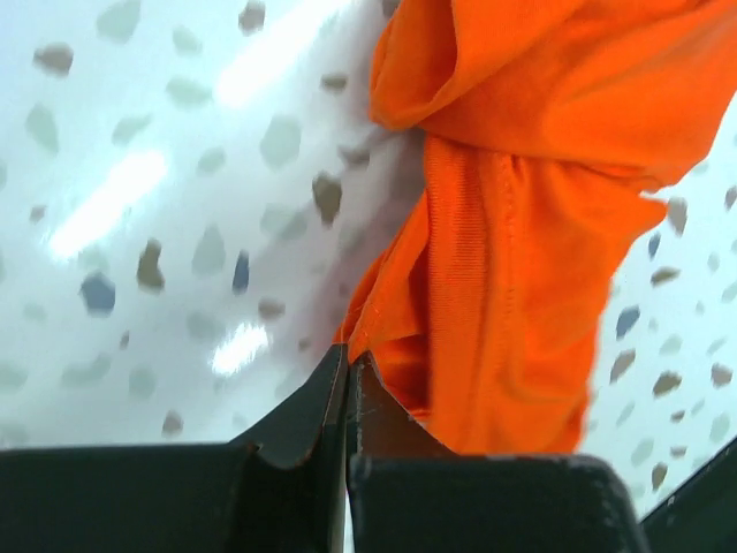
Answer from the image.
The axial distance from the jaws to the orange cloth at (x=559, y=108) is 6.9 cm.
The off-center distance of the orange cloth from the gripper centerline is 7.3 cm right.
